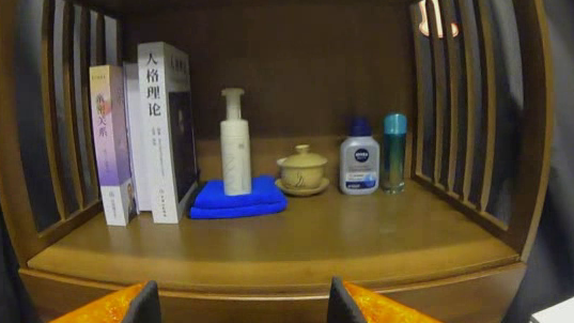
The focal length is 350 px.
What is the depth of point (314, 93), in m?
0.62
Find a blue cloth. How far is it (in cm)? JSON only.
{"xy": [264, 202], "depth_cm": 48.8}
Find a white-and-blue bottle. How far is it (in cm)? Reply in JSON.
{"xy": [358, 154], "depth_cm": 53.5}
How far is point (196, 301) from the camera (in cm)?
28.9
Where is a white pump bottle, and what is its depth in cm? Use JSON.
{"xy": [235, 149], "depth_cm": 53.3}
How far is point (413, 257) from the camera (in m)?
0.32
